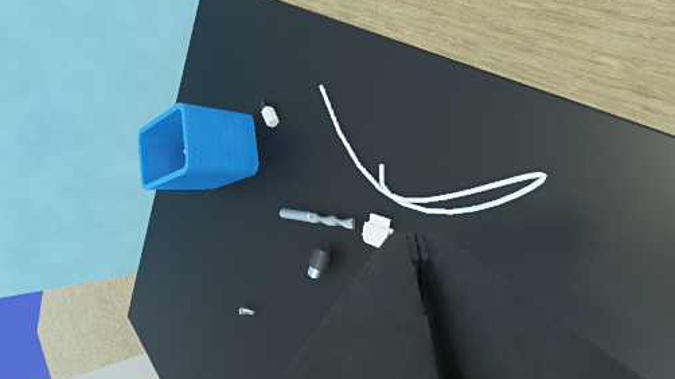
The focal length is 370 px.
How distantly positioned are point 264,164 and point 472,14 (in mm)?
983

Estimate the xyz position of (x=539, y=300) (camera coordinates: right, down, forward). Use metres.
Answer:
(0.145, 0.079, 0.248)

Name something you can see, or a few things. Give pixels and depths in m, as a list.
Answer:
- plug (377,230): 0.334 m
- bin (207,148): 0.428 m

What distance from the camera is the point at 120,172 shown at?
0.767 metres

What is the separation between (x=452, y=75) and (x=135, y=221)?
77.5cm

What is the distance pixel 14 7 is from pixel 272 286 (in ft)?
1.770

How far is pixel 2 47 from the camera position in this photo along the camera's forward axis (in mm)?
573

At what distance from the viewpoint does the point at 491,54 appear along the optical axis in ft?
3.520

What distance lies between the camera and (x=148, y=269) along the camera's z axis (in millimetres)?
705

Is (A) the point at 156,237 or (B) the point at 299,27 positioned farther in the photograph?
(A) the point at 156,237

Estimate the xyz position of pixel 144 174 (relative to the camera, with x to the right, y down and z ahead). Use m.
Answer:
(-0.243, -0.021, 0.495)

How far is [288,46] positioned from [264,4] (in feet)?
0.255

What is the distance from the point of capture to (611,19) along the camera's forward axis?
0.860 metres

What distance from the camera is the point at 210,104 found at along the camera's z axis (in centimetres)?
55.2

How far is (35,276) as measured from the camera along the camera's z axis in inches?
30.11

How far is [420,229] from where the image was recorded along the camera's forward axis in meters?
0.314
